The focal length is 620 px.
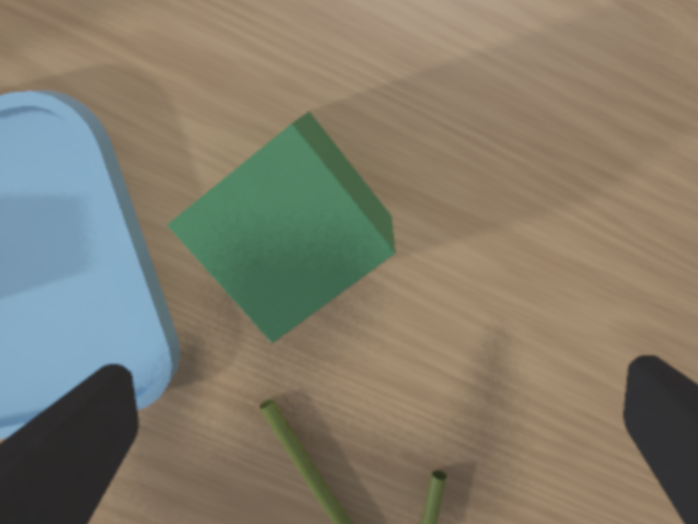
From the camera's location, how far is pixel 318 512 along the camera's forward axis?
0.251 metres

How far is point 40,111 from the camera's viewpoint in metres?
0.203

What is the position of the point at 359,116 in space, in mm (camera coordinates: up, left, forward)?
(48, -3, 203)

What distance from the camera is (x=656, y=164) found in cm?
20.4

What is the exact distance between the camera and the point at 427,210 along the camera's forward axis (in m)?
0.212

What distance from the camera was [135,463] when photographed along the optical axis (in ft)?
0.812

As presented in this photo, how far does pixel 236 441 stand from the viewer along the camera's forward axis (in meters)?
0.243

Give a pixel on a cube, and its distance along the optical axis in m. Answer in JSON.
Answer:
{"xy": [289, 229], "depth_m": 0.169}

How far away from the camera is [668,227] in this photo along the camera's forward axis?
21.0 centimetres

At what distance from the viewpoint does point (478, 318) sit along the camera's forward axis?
0.223m
